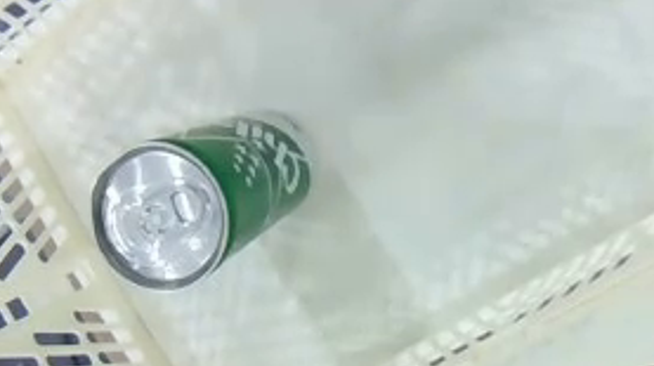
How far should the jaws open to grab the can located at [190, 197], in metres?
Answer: 0.045 m.
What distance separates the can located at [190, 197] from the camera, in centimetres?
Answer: 27.6 cm.
